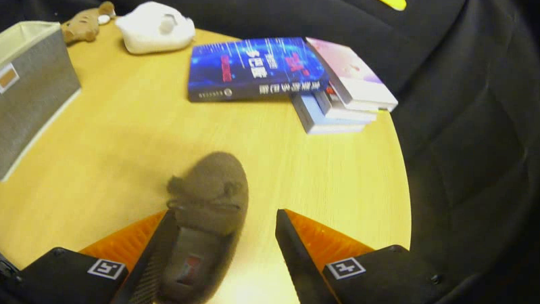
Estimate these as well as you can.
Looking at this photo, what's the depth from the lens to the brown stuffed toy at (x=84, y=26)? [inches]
Around 13.9 inches

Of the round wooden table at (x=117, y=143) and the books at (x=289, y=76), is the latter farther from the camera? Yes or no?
Yes

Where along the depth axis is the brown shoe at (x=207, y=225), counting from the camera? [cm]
Around 22.5 centimeters

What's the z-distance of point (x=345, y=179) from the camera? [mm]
Around 381 millimeters

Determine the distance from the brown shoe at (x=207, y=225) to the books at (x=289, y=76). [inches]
Around 12.1 inches

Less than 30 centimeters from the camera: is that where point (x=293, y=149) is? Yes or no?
No

